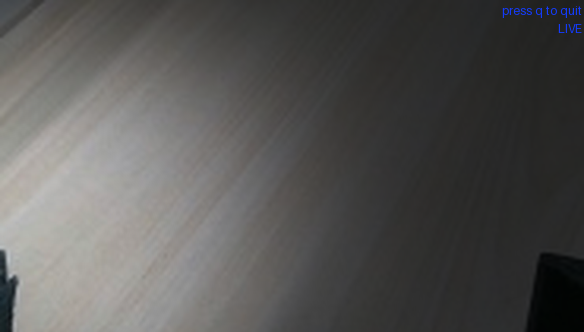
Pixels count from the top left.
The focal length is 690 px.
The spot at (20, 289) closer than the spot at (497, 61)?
yes

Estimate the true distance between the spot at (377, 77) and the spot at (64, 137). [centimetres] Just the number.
10.3

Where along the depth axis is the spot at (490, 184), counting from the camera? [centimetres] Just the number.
21.5

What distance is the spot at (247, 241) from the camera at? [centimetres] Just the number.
17.8

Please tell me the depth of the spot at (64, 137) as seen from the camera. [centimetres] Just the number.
18.2

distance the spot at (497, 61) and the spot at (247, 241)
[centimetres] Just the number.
12.3

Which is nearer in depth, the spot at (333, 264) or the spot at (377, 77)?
spot at (333, 264)

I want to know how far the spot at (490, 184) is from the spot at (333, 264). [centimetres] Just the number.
6.2

